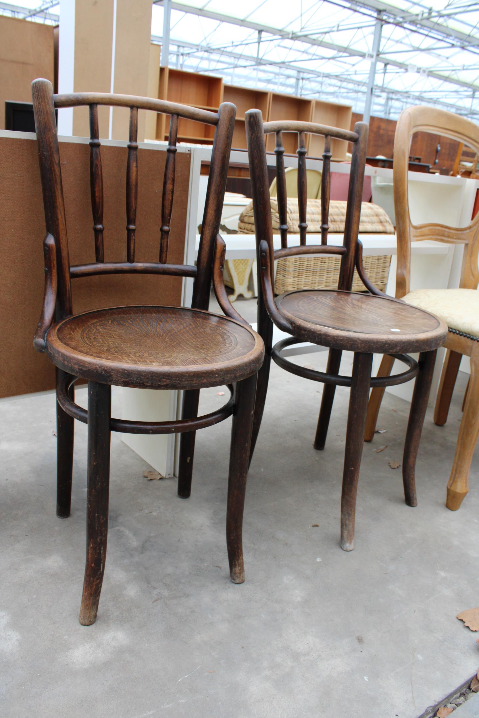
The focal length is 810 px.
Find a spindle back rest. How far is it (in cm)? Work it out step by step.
Pixel: (96, 187)
Endpoints: (44, 79), (208, 301)
Apparent size = sqrt((208 - 44)^2 + (301 - 79)^2) = 276 px
Real size ≈ 54.3 cm
Depth = focal length * real size / apparent size = 810 * 54.3 / 276 = 159.4 cm
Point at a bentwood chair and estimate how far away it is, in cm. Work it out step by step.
Pixel: (136, 329)
Endpoints: (92, 622), (118, 97)
Apparent size = sqrt((118 - 92)^2 + (622 - 97)^2) = 526 px
Real size ≈ 97.5 cm
Depth = focal length * real size / apparent size = 810 * 97.5 / 526 = 150.1 cm
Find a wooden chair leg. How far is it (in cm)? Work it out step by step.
Pixel: (96, 500)
Endpoints: (90, 625), (103, 385)
Apparent size = sqrt((103 - 90)^2 + (625 - 385)^2) = 240 px
Real size ≈ 42.7 cm
Depth = focal length * real size / apparent size = 810 * 42.7 / 240 = 144.1 cm
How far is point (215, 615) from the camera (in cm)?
155.4
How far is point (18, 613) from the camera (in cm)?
151.3
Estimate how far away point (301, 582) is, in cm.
165.5
